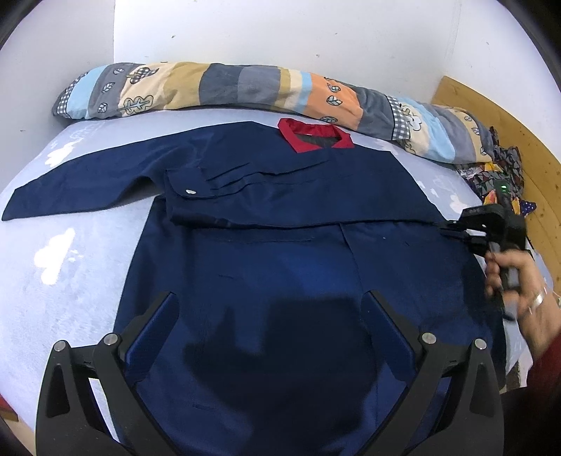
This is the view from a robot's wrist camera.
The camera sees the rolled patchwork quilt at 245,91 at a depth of 48.0 cm.
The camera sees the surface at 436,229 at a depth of 30.7 cm.
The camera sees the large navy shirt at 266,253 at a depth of 23.1 cm.
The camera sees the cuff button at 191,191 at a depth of 26.2 cm.
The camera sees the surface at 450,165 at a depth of 56.8 cm.
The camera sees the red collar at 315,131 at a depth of 47.4 cm.
